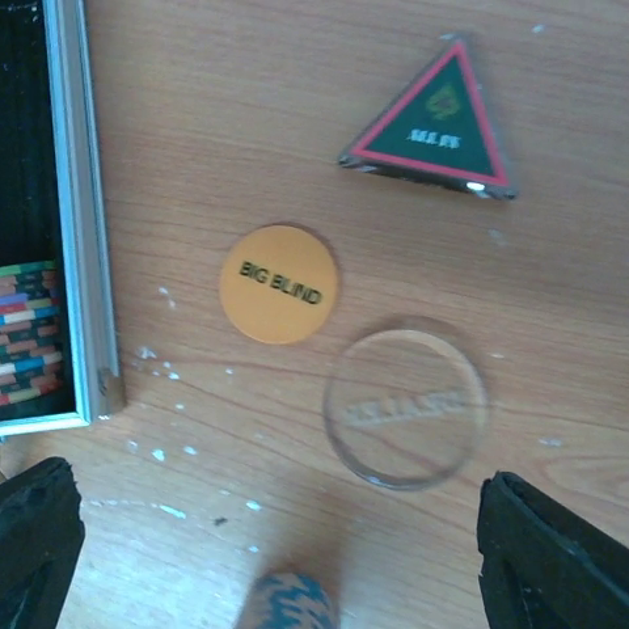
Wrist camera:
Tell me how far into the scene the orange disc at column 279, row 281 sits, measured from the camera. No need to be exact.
That's 21 centimeters.

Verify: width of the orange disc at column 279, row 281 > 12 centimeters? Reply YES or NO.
NO

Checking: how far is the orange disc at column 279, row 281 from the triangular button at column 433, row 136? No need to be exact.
roughly 8 centimeters

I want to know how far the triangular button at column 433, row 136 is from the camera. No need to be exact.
Estimated at 20 centimeters.

